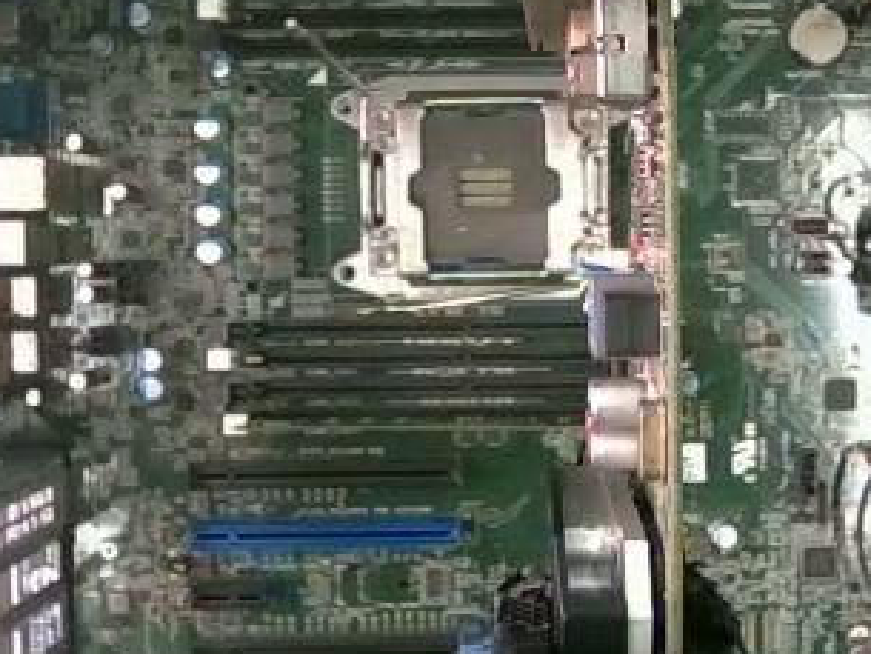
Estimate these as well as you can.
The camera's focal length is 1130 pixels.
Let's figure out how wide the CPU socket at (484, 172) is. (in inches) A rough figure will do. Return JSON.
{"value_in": 3}
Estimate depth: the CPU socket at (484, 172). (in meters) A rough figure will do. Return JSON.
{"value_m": 0.38}
